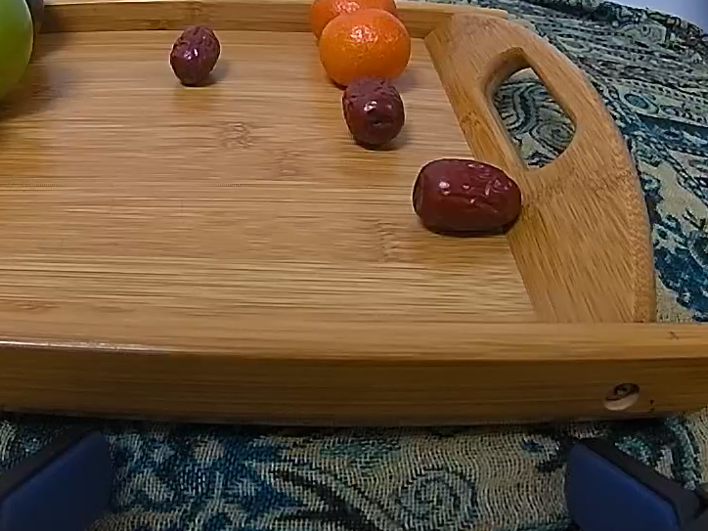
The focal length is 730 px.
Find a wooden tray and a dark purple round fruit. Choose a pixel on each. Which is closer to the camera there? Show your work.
Wooden tray: pixel (124, 242), depth ≈ 19.4 cm
Dark purple round fruit: pixel (375, 110), depth ≈ 23.7 cm
Compare the depths: 19.4 < 23.7
Closer to the camera: wooden tray
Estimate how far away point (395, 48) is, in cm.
27.5
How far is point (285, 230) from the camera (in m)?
0.204
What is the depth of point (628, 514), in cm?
9.9
